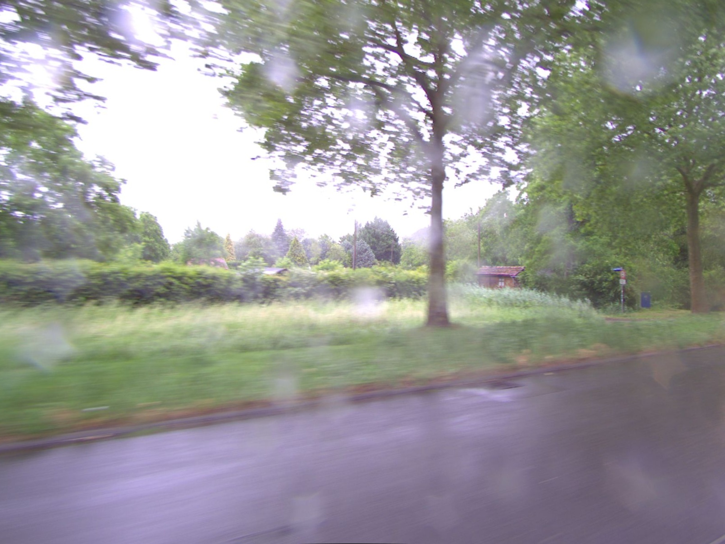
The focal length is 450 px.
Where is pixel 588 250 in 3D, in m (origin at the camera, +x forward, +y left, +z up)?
(33.50, -16.83, 1.51)

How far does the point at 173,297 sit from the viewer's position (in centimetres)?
2083

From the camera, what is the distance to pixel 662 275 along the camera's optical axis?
1435 inches

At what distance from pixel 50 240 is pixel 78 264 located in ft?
17.7

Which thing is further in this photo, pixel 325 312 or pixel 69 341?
pixel 325 312

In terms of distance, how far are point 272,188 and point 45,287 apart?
11144 mm

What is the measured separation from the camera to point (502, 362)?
7.27 meters

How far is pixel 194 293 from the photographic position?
22.2 metres

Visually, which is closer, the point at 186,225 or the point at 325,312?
the point at 325,312

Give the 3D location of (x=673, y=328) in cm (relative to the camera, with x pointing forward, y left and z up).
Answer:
(1140, -787, -138)

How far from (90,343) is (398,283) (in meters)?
21.1

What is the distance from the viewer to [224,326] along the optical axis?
1578 centimetres

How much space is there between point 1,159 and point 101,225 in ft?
16.4

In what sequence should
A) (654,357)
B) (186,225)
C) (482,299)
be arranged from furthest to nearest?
(186,225) → (482,299) → (654,357)

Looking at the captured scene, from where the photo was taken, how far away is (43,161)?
2106 centimetres

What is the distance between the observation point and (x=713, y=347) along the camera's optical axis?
33.0 ft

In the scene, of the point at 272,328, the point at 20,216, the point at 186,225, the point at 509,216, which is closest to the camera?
the point at 272,328

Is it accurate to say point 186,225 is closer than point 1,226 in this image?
No

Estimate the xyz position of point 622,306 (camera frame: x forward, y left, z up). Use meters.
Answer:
(33.18, -19.24, -2.44)

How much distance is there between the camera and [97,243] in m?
23.1

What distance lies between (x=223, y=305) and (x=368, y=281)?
11.5 meters

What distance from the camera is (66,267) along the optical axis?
1845 cm

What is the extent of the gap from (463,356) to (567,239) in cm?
2992
